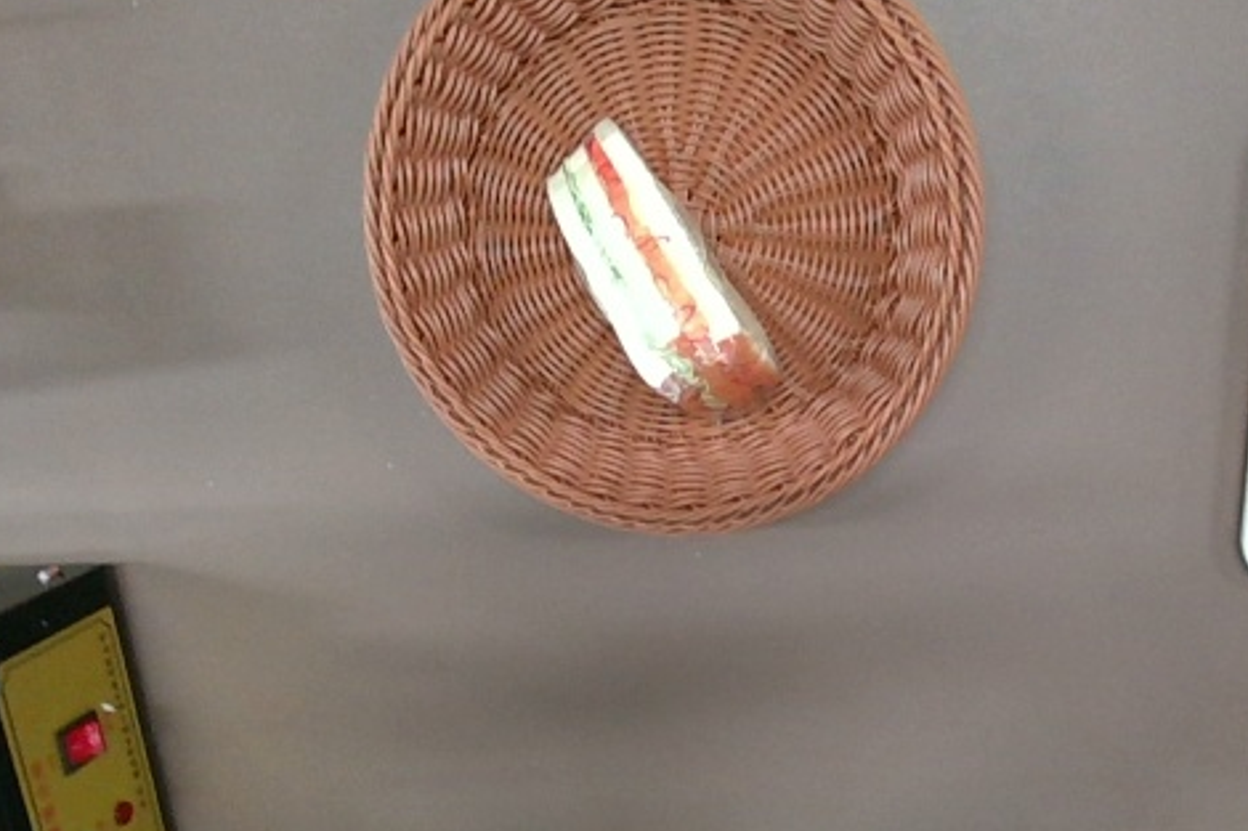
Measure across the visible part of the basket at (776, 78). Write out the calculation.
True size ~ 28.9 cm
Edges: (367, 225), (981, 225)
Apparent size = 981 - 367 = 614 px
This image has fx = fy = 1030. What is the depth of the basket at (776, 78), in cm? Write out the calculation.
Depth = focal length * true size / apparent size = 1030 * 28.9 / 614 = 48.5 cm
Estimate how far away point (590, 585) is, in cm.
59.6
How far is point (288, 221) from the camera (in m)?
0.535
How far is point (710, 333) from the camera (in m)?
0.433
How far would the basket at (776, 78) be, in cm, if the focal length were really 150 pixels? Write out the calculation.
Depth = focal length * true size / apparent size = 150 * 28.9 / 614 = 7.1 cm
